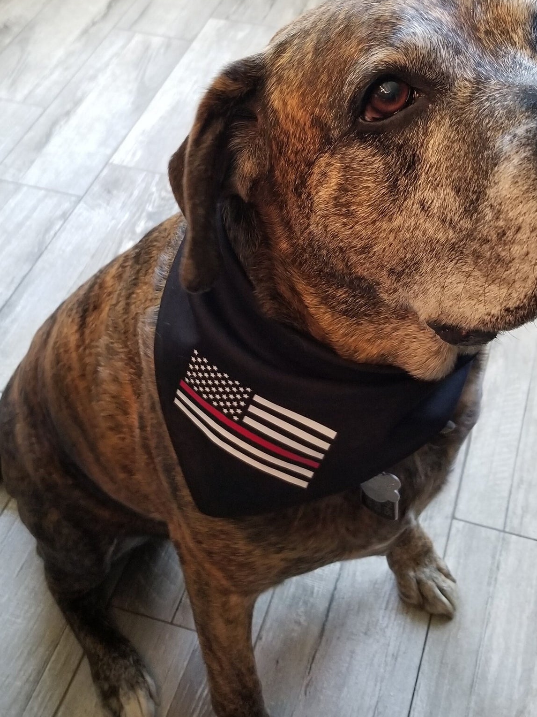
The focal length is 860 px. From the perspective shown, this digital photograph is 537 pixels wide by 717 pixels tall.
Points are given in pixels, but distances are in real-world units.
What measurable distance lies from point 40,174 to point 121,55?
2.16 ft

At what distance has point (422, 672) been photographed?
1.63 meters

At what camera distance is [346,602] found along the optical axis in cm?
173

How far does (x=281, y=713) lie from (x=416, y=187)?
103cm

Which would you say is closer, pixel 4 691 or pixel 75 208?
pixel 4 691

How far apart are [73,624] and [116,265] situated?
0.70 metres

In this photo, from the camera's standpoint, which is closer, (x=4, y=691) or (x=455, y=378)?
(x=455, y=378)

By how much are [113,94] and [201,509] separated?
1987 millimetres

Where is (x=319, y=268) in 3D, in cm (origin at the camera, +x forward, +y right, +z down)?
(113, 7, -12)

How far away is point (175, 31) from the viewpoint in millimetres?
3018

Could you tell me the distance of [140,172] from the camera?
2.55m

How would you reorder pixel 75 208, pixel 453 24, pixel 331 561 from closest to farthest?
pixel 453 24 → pixel 331 561 → pixel 75 208

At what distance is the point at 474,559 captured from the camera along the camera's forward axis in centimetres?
177

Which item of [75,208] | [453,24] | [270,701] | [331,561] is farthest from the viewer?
[75,208]

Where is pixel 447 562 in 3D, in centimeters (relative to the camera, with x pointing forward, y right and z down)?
(177, 36, 41)

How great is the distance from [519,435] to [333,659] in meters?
0.66

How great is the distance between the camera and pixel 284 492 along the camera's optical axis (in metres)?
1.18

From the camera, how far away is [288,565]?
4.15 feet

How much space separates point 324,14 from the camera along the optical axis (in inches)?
44.0

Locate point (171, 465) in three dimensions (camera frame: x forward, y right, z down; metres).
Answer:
(1.27, -0.14, 0.15)

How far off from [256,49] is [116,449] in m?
1.97

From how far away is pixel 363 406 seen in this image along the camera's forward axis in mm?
1183

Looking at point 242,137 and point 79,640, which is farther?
point 79,640
